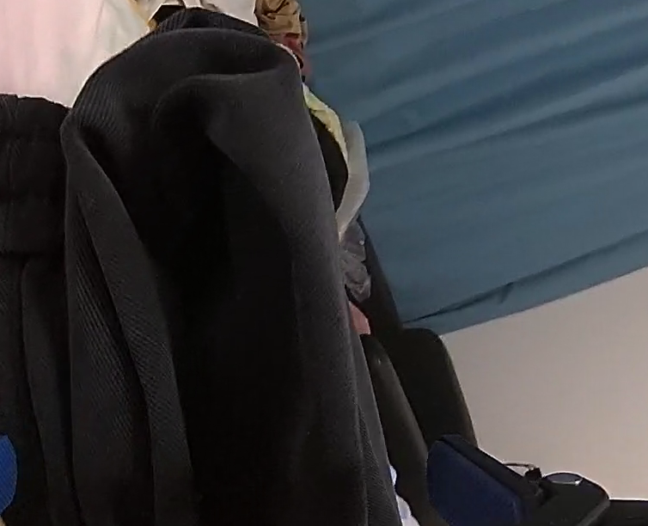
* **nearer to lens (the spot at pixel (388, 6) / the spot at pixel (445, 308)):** spot at pixel (388, 6)
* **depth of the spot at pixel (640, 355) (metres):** 1.8
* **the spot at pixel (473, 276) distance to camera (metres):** 2.1
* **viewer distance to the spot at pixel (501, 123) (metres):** 1.7
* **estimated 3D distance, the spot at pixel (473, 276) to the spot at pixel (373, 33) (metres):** 0.9
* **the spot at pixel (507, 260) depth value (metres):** 2.0
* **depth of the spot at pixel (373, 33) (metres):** 1.6
